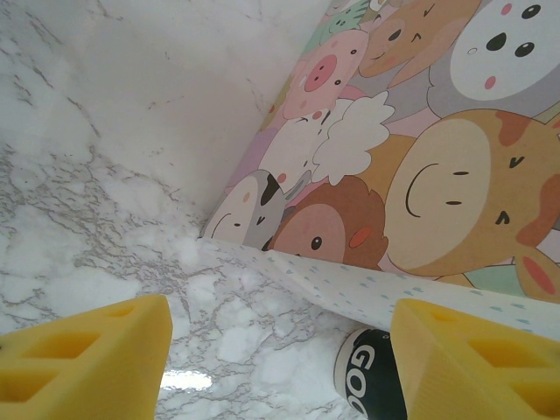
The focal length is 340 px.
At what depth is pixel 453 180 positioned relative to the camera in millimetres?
102

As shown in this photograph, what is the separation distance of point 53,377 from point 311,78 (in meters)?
0.188

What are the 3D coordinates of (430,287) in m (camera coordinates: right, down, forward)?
(0.045, 0.023, 0.099)

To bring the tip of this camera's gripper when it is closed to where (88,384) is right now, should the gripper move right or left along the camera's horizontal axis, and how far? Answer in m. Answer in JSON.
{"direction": "left", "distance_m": 0.033}

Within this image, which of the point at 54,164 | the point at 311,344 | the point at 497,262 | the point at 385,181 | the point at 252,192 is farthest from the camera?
the point at 311,344

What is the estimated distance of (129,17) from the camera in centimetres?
16.3

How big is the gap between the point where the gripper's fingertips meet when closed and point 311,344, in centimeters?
17.9

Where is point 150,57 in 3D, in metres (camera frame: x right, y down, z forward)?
(-0.064, -0.076, 0.170)

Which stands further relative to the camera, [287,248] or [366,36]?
[366,36]

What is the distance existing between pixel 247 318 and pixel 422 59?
0.172 metres

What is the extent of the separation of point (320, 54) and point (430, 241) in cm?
15.5

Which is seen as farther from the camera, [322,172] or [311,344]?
[311,344]

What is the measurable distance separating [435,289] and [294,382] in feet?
0.601

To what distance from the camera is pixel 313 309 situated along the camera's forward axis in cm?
25.6

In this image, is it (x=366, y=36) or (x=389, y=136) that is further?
(x=366, y=36)

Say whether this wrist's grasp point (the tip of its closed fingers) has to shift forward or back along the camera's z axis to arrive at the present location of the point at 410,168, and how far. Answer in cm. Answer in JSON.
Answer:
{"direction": "forward", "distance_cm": 2.0}

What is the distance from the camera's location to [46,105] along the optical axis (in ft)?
0.470

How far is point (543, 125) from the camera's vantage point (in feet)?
0.299

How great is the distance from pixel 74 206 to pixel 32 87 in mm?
52

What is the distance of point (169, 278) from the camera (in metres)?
0.182

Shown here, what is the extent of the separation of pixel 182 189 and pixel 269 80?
0.093 meters

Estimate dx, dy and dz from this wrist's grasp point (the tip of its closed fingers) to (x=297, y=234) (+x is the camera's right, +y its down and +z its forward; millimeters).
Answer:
(7, -20, 44)

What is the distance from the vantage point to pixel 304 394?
0.833ft

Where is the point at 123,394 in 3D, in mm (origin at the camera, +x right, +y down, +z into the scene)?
(-32, 38, 70)

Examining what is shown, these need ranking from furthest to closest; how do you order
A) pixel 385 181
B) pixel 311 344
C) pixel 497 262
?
pixel 311 344
pixel 385 181
pixel 497 262

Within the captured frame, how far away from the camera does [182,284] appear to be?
0.187m

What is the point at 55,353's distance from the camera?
0.229 feet
